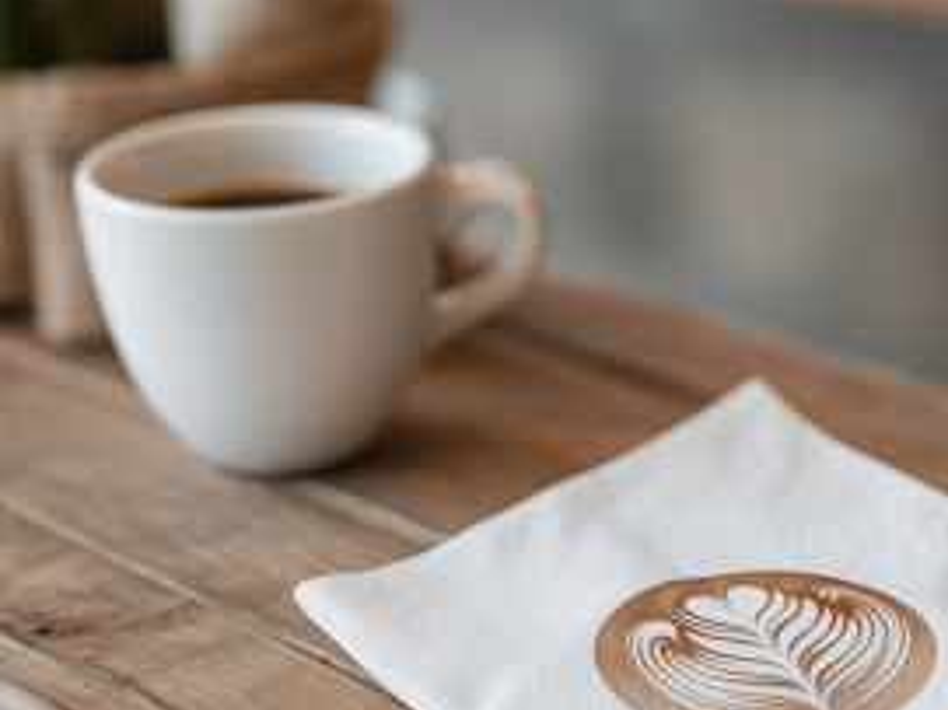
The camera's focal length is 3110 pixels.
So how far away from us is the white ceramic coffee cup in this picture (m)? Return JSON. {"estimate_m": 0.700}
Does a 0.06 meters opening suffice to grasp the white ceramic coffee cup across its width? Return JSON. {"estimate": false}
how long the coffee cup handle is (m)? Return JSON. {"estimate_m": 0.047}
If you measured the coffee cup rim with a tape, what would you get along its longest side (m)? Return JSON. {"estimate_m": 0.087}
